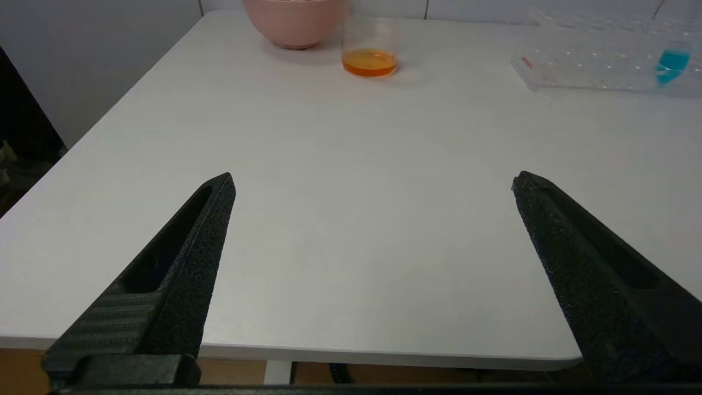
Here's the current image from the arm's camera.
### Checking: how far is point (550, 291) from my camera right now (m)?
0.238

### Checking: how far is point (439, 142) from my camera right now (m)?
0.357

### Checking: how far is point (334, 359) from my camera right now (m)?
0.209

### Checking: how far is point (685, 39) from my camera right now (m)?
0.569

### Checking: how far is point (132, 321) from my camera right now (m)?
0.067

